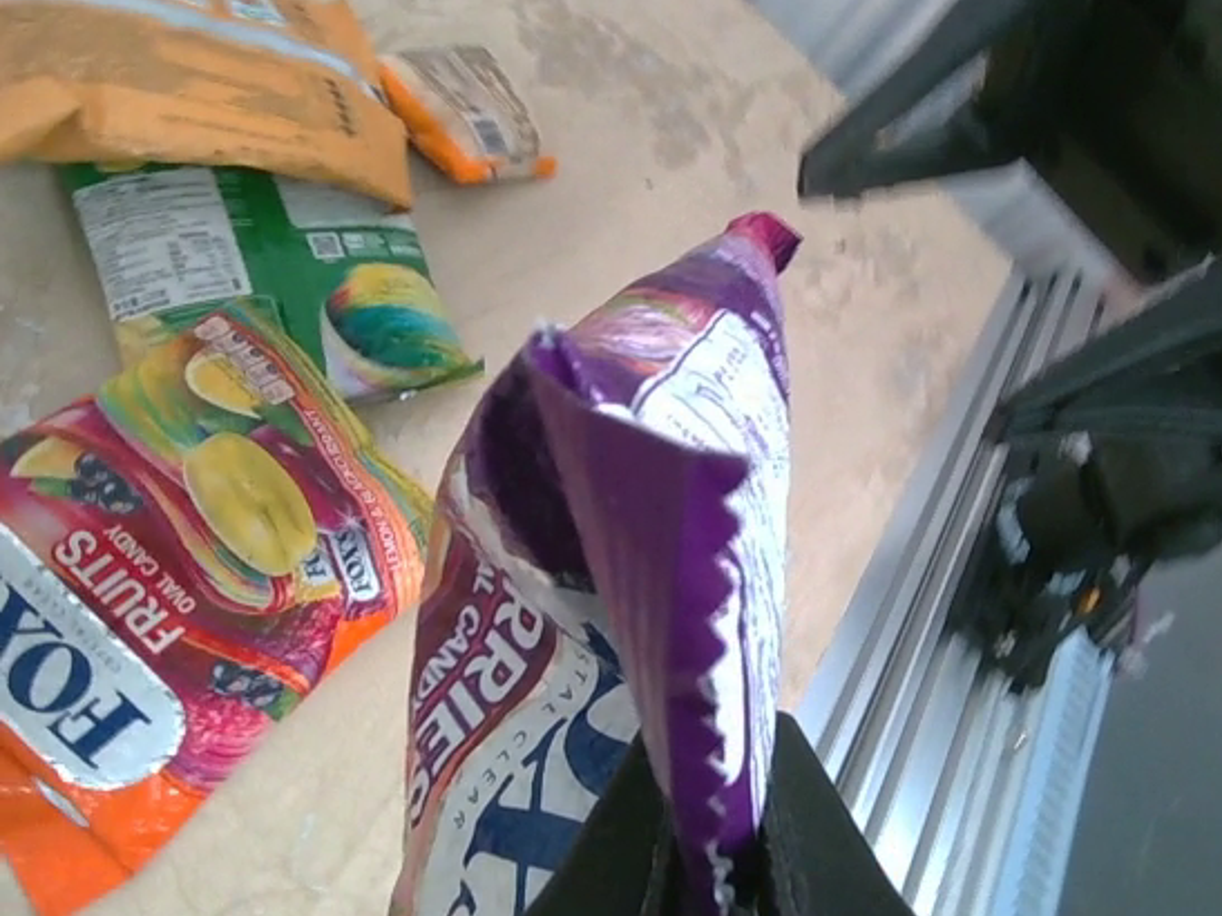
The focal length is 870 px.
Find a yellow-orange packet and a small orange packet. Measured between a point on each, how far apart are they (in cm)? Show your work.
Yellow-orange packet: at (177, 70), depth ≈ 31.9 cm
Small orange packet: at (463, 115), depth ≈ 43.2 cm
Offset in the image plane ≈ 8.0 cm
Depth offset = 43.2 - 31.9 = 11.3 cm
Total distance = √(offset in the image plane² + depth offset²) = √(8.0² + 11.3²) = 13.8 cm
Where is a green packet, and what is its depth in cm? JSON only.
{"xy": [271, 282], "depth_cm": 34.2}
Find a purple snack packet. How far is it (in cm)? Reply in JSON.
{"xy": [648, 506], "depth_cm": 6.5}
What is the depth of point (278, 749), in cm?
29.9
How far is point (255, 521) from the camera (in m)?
0.29
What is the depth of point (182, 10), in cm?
35.0
